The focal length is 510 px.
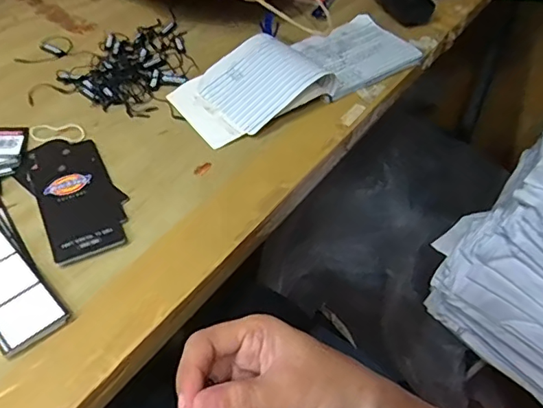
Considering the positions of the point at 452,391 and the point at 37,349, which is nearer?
the point at 37,349

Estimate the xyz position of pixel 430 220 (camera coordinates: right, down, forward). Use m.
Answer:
(0.338, 0.035, 1.068)

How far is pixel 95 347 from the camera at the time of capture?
334 millimetres

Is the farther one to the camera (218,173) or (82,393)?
(218,173)

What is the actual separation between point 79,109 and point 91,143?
0.176ft

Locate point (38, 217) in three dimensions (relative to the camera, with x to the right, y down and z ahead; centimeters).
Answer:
(-17.9, 1.0, 40.5)

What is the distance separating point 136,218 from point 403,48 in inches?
14.41

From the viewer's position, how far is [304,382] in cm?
25.5

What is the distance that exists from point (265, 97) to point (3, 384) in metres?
0.31

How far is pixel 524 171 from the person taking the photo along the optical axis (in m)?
0.86

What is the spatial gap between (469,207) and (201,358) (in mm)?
1004

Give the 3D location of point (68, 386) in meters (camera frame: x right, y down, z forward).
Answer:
(-0.121, 0.109, 0.321)

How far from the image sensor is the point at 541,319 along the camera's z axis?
0.73 m

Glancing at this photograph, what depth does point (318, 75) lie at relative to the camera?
494 mm

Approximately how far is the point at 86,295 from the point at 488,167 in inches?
43.00

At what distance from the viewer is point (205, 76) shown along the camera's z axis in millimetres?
526

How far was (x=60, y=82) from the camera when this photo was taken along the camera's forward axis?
53.2 cm

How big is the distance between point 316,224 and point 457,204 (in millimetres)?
327

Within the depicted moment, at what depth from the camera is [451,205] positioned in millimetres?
1097

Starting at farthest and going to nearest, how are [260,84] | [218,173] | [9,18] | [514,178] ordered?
[514,178] > [9,18] > [260,84] > [218,173]

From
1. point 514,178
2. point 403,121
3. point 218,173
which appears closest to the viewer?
point 218,173

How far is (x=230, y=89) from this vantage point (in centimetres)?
50.5

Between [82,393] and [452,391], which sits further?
[452,391]
